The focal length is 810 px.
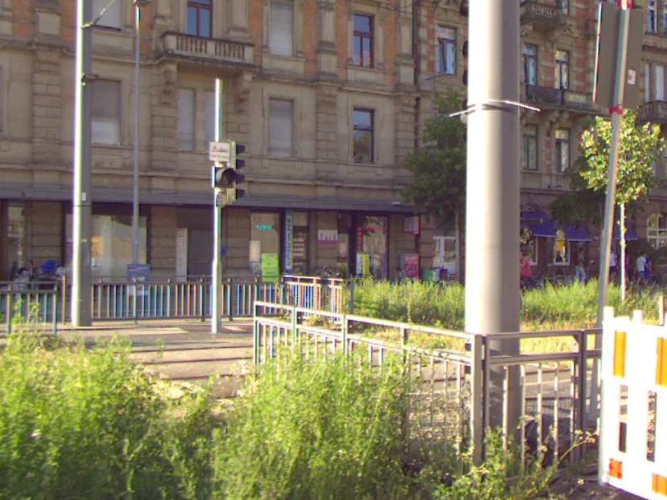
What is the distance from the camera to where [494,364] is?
497 cm

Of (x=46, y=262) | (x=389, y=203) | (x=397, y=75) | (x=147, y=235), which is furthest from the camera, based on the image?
(x=397, y=75)

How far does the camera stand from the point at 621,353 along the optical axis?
4.63 metres

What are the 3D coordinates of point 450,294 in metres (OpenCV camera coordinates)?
(2.59, 0.95, 17.89)

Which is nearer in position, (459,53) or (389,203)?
(459,53)

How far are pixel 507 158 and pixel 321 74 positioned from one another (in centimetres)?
2888

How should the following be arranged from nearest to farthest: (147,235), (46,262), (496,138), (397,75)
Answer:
(496,138), (46,262), (147,235), (397,75)

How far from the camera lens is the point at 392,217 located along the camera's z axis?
35.4m

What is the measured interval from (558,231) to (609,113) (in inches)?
1480

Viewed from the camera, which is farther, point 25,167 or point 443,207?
point 443,207

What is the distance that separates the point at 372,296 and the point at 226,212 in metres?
14.8

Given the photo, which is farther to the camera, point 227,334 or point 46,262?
point 46,262

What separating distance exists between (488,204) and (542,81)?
3698 cm

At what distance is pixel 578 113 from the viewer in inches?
1584

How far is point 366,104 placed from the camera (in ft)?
115

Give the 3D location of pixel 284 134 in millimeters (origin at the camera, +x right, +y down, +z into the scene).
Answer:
(-1967, -4530, 33109)

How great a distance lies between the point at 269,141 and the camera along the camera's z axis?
32.8 m

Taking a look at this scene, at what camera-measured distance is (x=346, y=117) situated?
1350 inches

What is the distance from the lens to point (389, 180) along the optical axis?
115 ft

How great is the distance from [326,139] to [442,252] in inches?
305

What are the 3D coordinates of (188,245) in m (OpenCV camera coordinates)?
(-5.54, -0.16, 31.22)

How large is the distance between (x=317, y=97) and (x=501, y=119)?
28819 mm

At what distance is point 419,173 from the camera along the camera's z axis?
97.7 feet
